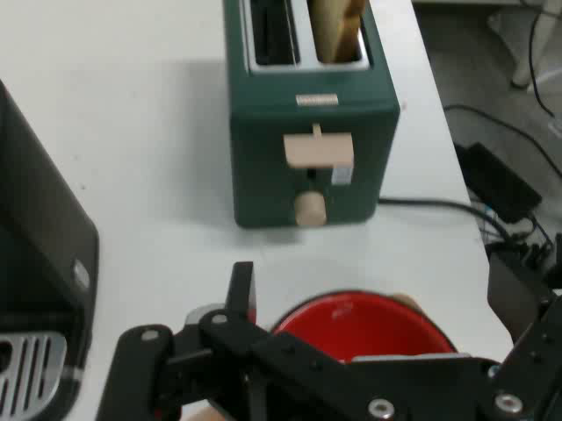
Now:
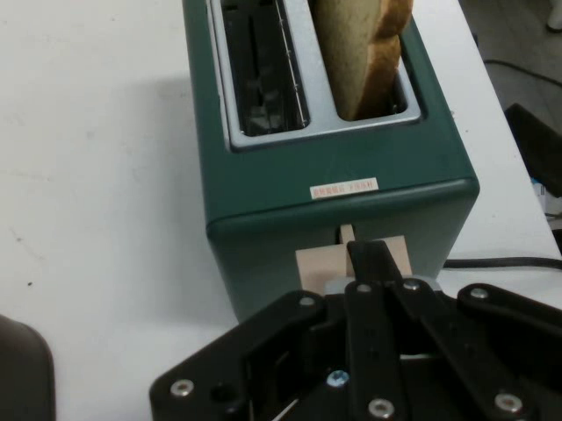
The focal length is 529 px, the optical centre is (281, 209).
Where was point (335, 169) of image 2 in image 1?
[313, 89]
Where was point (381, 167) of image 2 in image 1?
[341, 92]
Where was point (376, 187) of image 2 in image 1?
[336, 102]
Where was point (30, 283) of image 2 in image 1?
[83, 188]
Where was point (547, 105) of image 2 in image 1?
[506, 147]
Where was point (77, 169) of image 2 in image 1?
[123, 116]
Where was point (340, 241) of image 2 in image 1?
[312, 133]
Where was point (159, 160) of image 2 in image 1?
[185, 115]
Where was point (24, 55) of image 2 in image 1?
[86, 34]
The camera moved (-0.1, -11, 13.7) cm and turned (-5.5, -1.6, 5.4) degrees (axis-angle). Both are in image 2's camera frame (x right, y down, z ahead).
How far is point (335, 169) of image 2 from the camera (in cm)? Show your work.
Match in image 1: (313, 89)
Lens distortion: small
Corrected for the turn = (313, 89) rotated by (5.5, 1.6, -5.4) degrees = (315, 31)
Disparity in y = 31 - 169 = -138 px
Pixels from centre = 31 - 209 = -178 px
Depth = (focal length * move down - pixels from centre * move ahead) / disparity = (529 * (-11) - (-178) * 13.7) / (-138) = (-5819 - (-2438.6)) / (-138) = -3380.4 / (-138) = 24.5 cm
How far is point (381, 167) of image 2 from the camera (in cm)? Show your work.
Match in image 1: (341, 92)
Lens distortion: small
Corrected for the turn = (341, 92) rotated by (5.5, 1.6, -5.4) degrees = (344, 31)
Disparity in y = 31 - 167 = -136 px
Pixels from centre = 31 - 209 = -178 px
Depth = (focal length * move down - pixels from centre * move ahead) / disparity = (529 * (-11) - (-178) * 13.7) / (-136) = (-5819 - (-2438.6)) / (-136) = -3380.4 / (-136) = 24.9 cm
